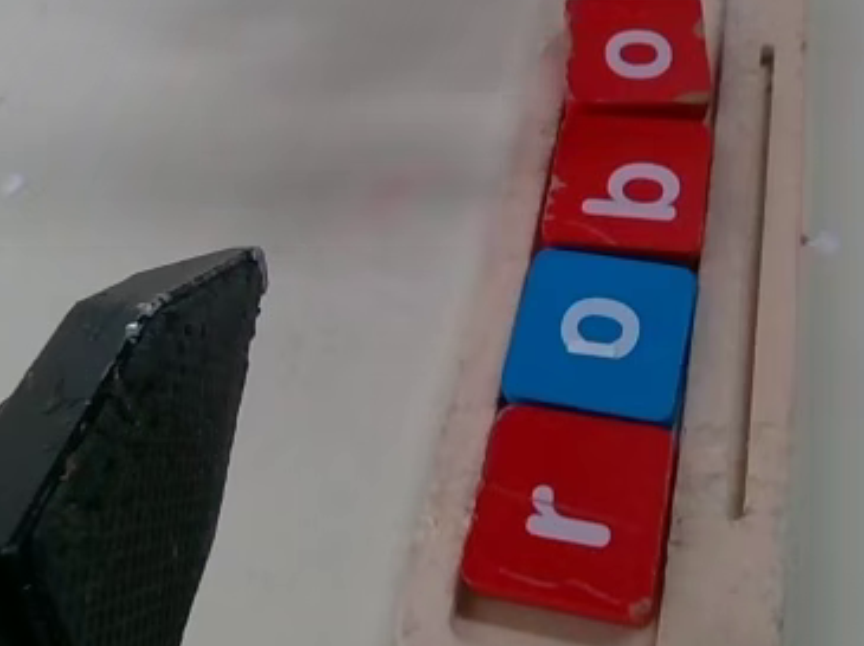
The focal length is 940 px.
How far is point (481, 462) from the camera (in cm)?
16.3
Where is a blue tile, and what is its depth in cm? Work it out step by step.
Pixel: (604, 320)
Edges: (515, 322), (684, 347)
Apparent span = √((684 − 515)² + (347 − 322)²) = 171 px
Real span ≈ 3.1 cm
Distance = focal length × real span / apparent span = 940 × 3.1 / 171 = 17.0 cm
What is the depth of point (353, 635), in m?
0.151
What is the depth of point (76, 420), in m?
0.065
